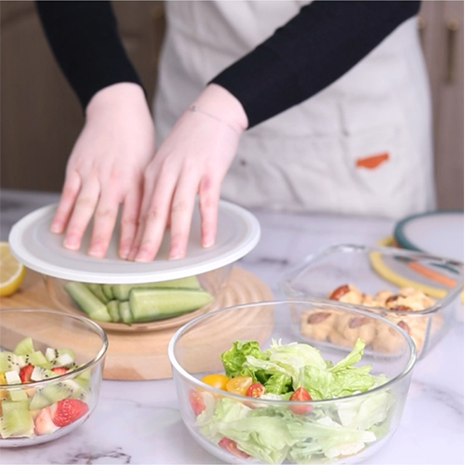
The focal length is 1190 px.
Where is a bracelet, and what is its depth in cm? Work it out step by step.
Location: (211, 116)
Endpoints: (190, 106), (236, 129)
Size in the image = √((236 − 190)² + (129 − 106)²) = 51 px
True size ≈ 5.3 cm
Distance = focal length × true size / size in the image = 1190 × 5.3 / 51 = 123.7 cm
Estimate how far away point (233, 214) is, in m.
1.246
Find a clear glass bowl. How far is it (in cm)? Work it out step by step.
Location: (123, 296)
Endpoints: (54, 303), (219, 294)
Size in the image = √((219 − 54)² + (303 − 294)²) = 165 px
True size ≈ 15.8 cm
Distance = focal length × true size / size in the image = 1190 × 15.8 / 165 = 114.0 cm
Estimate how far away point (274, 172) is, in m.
1.548
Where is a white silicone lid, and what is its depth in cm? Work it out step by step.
Location: (131, 272)
Endpoints: (14, 255), (256, 244)
Size in the image = √((256 − 14)² + (255 − 244)²) = 242 px
True size ≈ 23.2 cm
Distance = focal length × true size / size in the image = 1190 × 23.2 / 242 = 114.1 cm
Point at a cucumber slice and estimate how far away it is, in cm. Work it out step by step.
Location: (163, 285)
Endpoints: (113, 291), (198, 281)
Size in the image = √((198 − 113)² + (291 − 281)²) = 86 px
True size ≈ 8.0 cm
Distance = focal length × true size / size in the image = 1190 × 8.0 / 86 = 110.7 cm
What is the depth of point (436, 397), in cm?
103.7
